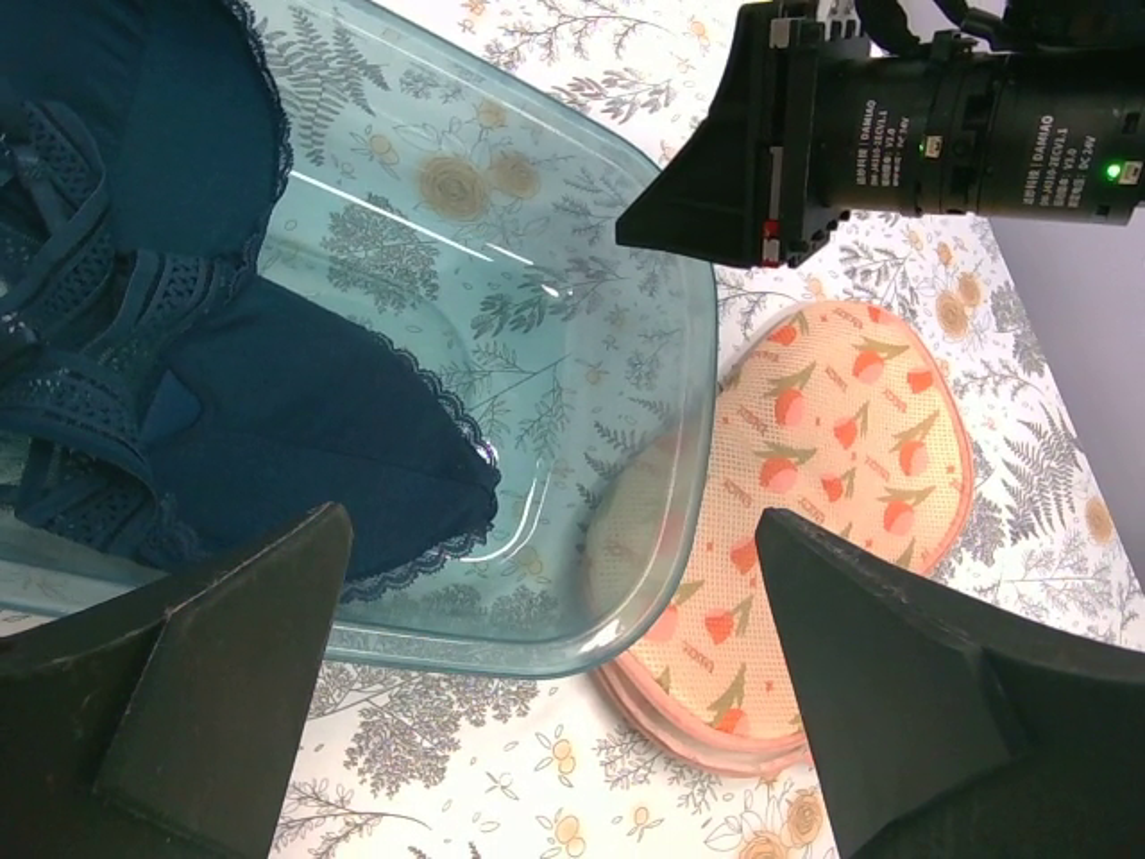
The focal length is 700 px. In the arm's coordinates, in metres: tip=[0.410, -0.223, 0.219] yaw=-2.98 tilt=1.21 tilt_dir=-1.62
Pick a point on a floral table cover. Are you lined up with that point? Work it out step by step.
Floral table cover: at (419, 765)
Going straight down, the gripper lands at: (369, 576)
Error right in the picture ≈ 0.038 m
Error up in the picture ≈ -0.078 m
Picture right, in the arm's axes = (cos(yaw), sin(yaw)) = (cos(-2.98), sin(-2.98)) = (-0.987, -0.161)
Picture up, in the arm's axes = (-sin(yaw), cos(yaw)) = (0.161, -0.987)
Move = error right * picture right + error up * picture up = 0.038 * (-0.987, -0.161) + (-0.078) * (0.161, -0.987) = (-0.050, 0.071) m
Goal = tip + move = (0.410, -0.223) + (-0.050, 0.071) = (0.360, -0.152) m
Distance to move = sqrt((-0.050)^2 + 0.071^2) = 0.087 m
Lined up (within 0.02 m)? 0.087 >= 0.02, so no
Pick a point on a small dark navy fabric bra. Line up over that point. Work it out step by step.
Small dark navy fabric bra: at (192, 403)
Going straight down, the gripper lands at: (369, 576)
Error right in the picture ≈ -0.073 m
Error up in the picture ≈ 0.064 m
Picture right, in the arm's axes = (cos(yaw), sin(yaw)) = (cos(-2.98), sin(-2.98)) = (-0.987, -0.161)
Picture up, in the arm's axes = (-sin(yaw), cos(yaw)) = (0.161, -0.987)
Move = error right * picture right + error up * picture up = -0.073 * (-0.987, -0.161) + 0.064 * (0.161, -0.987) = (0.082, -0.051) m
Goal = tip + move = (0.410, -0.223) + (0.082, -0.051) = (0.492, -0.274) m
Distance to move = sqrt(0.082^2 + (-0.051)^2) = 0.097 m
Lined up before moving (within 0.02 m)? 0.097 >= 0.02, so no
